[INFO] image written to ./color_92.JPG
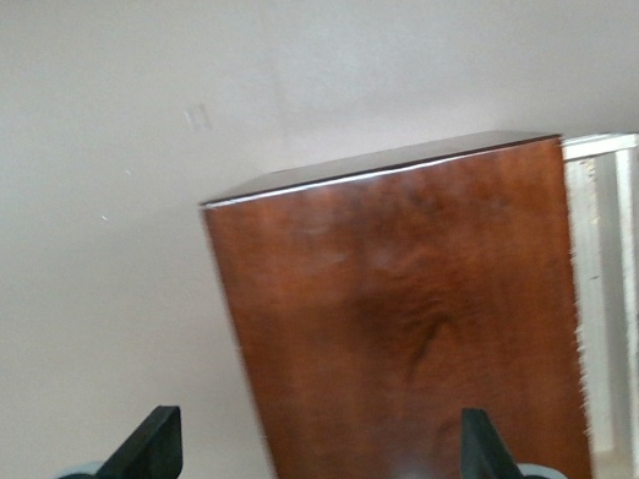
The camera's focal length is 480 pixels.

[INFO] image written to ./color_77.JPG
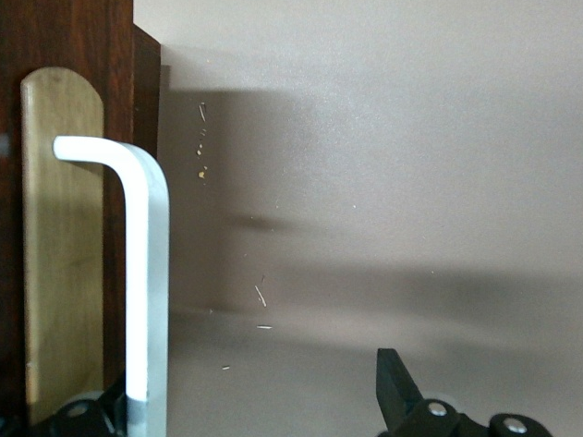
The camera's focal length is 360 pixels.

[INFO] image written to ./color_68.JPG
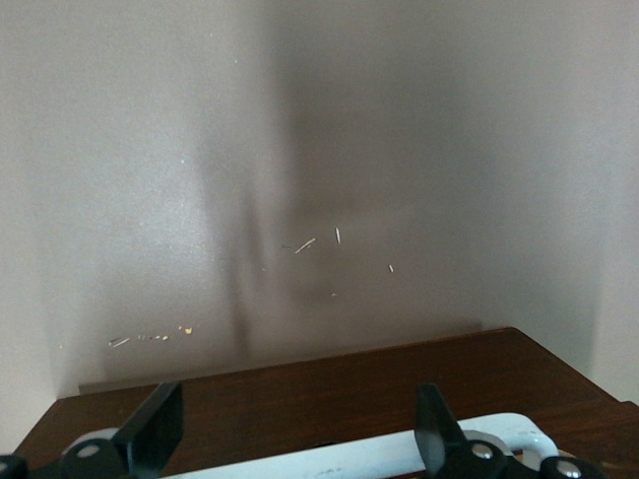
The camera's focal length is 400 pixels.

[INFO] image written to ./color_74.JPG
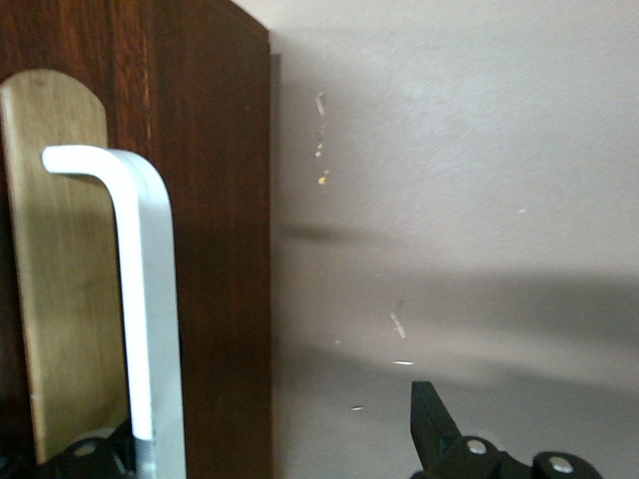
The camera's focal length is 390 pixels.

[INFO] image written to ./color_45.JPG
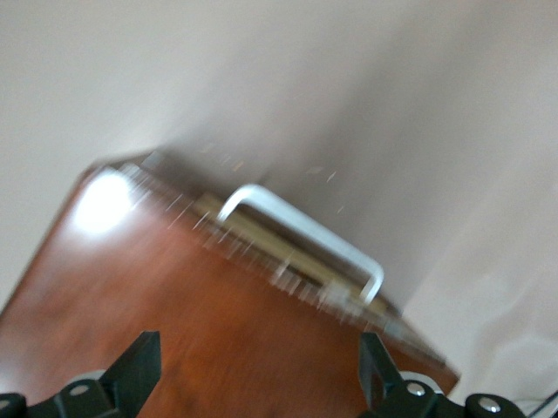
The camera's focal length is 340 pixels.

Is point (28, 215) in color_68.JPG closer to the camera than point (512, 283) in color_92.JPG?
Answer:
yes
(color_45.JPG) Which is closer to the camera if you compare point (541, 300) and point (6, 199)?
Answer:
point (6, 199)
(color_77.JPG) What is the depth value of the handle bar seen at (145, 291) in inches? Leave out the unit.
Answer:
4.2
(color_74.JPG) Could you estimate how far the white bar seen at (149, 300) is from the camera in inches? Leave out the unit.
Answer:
4.2
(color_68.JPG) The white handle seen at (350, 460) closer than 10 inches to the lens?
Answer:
yes
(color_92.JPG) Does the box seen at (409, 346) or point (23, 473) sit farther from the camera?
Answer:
point (23, 473)
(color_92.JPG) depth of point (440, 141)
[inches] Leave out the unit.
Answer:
19.1
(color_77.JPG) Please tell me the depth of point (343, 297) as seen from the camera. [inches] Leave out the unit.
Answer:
10.2
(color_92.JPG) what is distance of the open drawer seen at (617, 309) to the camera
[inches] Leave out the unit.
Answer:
15.1
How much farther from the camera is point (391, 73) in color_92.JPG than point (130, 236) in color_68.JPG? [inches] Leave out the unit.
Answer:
9.9
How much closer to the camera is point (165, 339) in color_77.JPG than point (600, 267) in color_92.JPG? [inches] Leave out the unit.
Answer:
10.6
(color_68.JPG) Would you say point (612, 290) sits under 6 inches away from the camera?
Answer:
no
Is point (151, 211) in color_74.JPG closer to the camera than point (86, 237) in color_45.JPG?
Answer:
yes
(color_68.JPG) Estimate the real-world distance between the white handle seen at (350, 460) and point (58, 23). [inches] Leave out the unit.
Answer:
10.5
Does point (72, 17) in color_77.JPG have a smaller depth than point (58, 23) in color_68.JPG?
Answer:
yes
